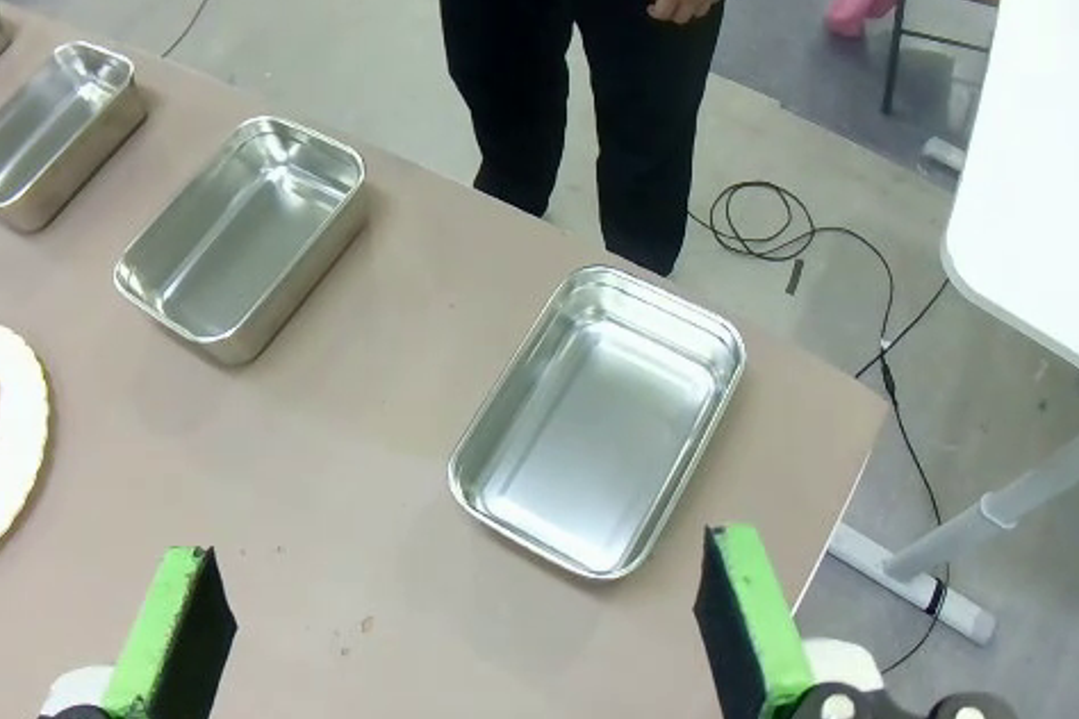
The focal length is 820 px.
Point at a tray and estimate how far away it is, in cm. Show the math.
Location: (581, 449)
Endpoints: (505, 373), (693, 469)
Span in pixels = √((693 − 505)² + (469 − 373)²) = 211 px
Actual span ≈ 13.2 cm
Depth = focal length × actual span ÷ span in pixels = 820 × 13.2 ÷ 211 = 51.3 cm
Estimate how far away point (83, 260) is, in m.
0.653
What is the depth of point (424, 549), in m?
0.512
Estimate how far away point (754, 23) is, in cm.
186.3
